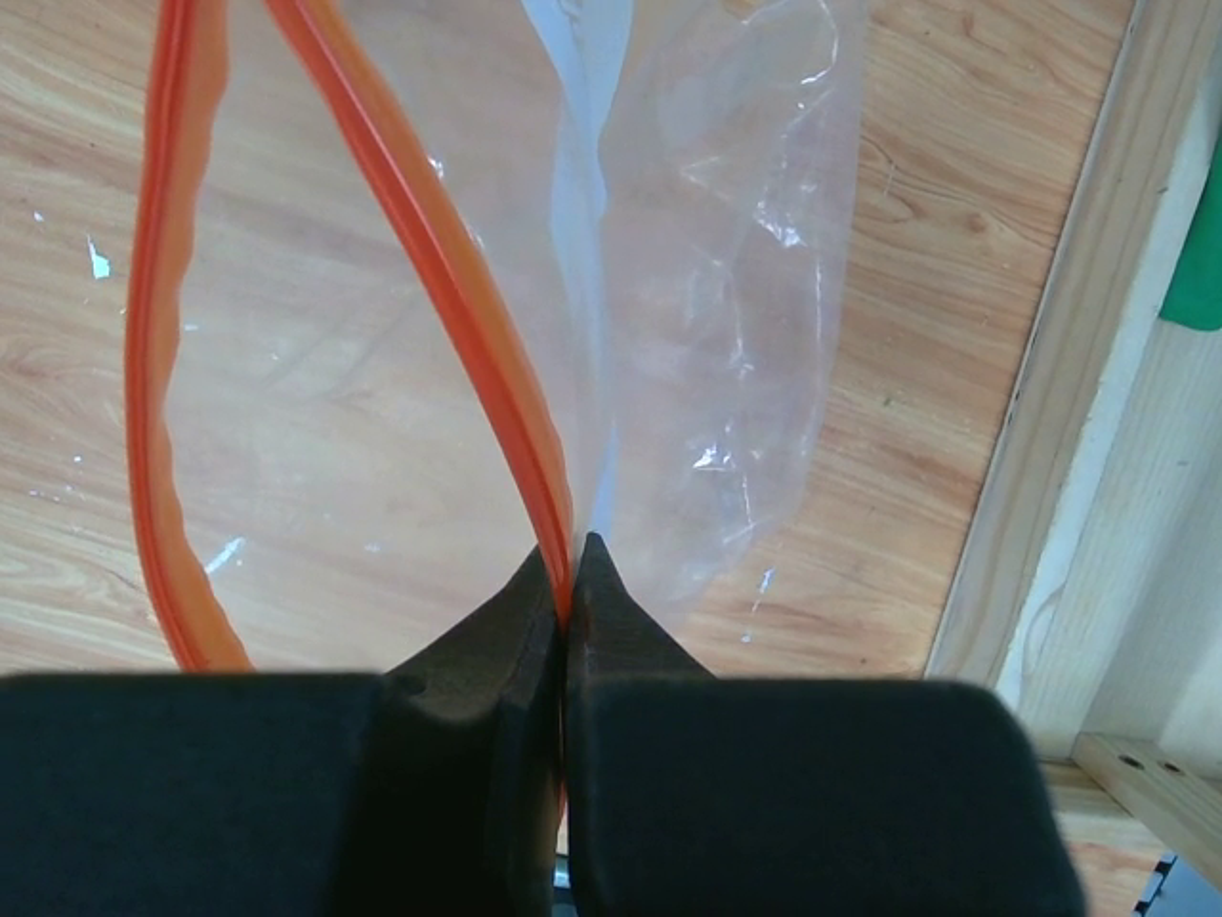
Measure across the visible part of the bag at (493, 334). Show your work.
Actual span ~ 31.2 cm
Edges: (128, 334), (835, 334)
Apparent span = 835 - 128 = 707 px
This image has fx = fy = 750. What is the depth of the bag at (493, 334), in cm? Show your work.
Depth = focal length * actual span / apparent span = 750 * 31.2 / 707 = 33.1 cm
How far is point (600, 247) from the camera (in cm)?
32.2
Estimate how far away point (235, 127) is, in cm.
30.3
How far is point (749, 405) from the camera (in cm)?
34.7
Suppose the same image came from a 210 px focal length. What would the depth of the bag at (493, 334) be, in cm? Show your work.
Depth = focal length * actual span / apparent span = 210 * 31.2 / 707 = 9.3 cm
